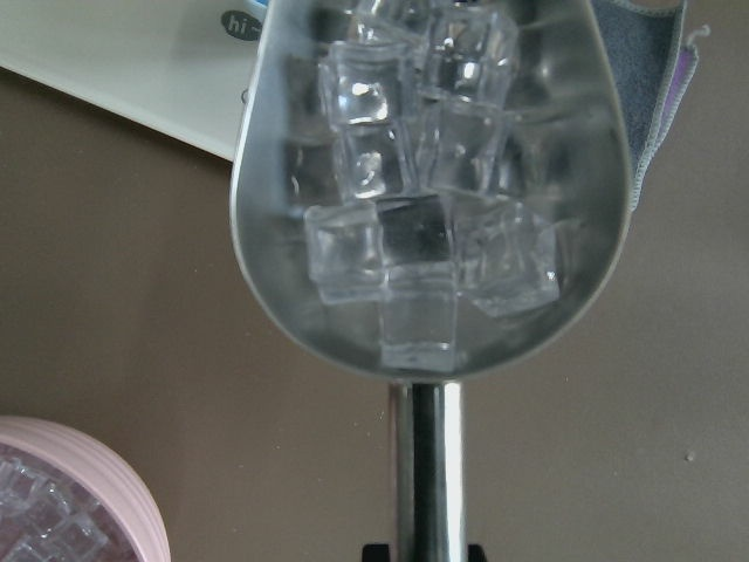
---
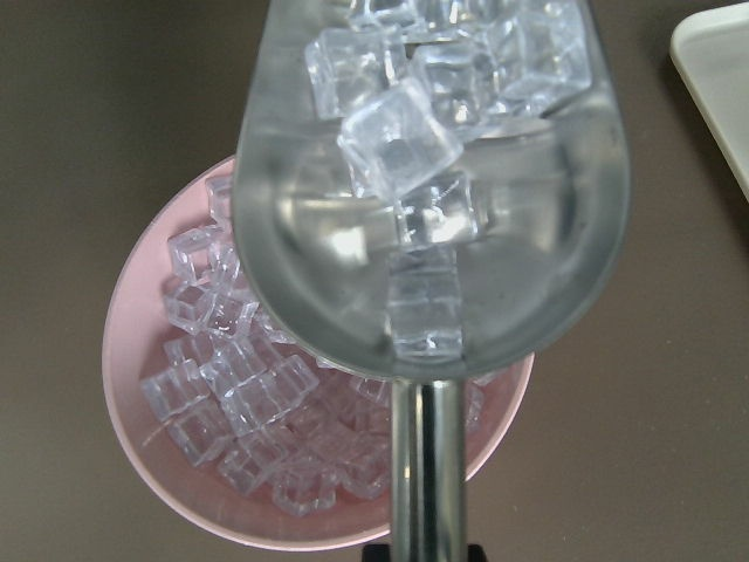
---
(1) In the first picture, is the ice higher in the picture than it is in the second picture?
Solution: No.
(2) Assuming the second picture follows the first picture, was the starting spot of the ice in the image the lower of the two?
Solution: Yes.
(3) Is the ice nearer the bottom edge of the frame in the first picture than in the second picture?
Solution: Yes.
